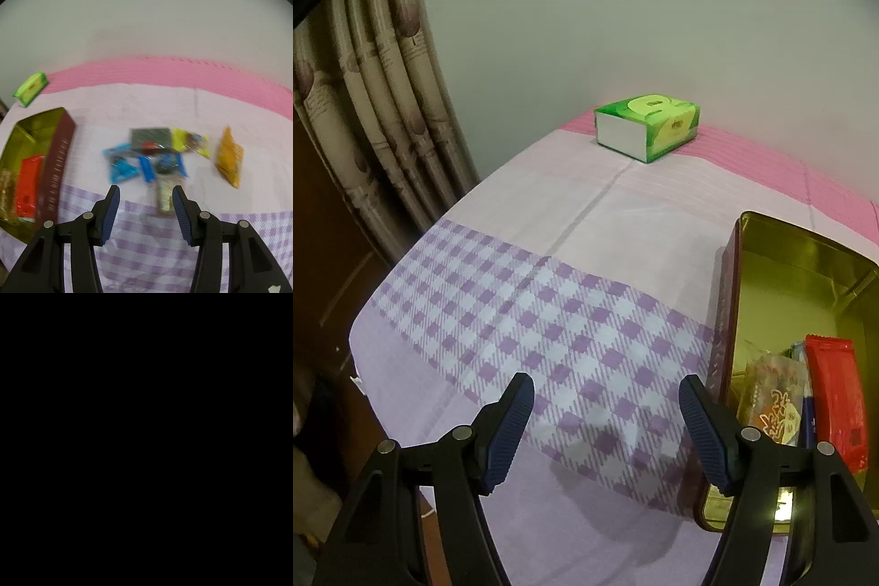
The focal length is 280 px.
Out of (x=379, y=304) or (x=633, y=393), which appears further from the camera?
(x=379, y=304)

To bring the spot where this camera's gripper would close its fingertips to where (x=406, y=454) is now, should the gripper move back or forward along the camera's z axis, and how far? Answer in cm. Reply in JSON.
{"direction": "back", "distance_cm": 6.6}

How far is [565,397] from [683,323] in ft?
0.342

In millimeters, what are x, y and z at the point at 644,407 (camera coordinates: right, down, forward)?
(38, 76, 170)

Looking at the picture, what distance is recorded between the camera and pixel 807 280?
209 mm

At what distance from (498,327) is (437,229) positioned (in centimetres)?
17.7

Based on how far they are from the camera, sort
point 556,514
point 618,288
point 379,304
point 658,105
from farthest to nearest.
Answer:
point 658,105
point 379,304
point 618,288
point 556,514

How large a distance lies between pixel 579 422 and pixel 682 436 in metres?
0.069

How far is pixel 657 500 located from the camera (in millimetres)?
134

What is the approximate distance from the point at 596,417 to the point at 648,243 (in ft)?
0.527

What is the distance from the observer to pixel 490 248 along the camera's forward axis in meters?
0.269

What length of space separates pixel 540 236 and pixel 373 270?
93.1 centimetres

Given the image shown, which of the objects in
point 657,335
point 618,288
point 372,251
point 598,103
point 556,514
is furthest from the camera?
point 372,251

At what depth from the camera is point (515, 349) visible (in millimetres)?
205

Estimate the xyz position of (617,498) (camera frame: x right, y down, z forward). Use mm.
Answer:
(18, 128, 137)

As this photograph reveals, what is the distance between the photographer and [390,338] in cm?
22.2

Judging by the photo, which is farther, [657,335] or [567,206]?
[567,206]

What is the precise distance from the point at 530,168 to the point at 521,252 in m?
0.160

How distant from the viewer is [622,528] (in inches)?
4.93

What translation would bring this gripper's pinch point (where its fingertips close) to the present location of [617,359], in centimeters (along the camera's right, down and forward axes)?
(1.3, 0.7, 6.0)

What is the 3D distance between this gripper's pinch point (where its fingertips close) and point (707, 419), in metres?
0.059

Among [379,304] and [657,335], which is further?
[379,304]

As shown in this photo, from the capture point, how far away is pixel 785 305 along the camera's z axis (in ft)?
0.649

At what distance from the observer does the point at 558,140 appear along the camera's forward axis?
393 mm

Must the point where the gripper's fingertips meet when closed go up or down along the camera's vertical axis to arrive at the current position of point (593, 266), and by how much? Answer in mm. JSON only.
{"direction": "up", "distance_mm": 63}

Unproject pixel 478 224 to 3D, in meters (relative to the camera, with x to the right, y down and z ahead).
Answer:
(-0.124, -0.079, 0.295)

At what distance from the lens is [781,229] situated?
0.196 m
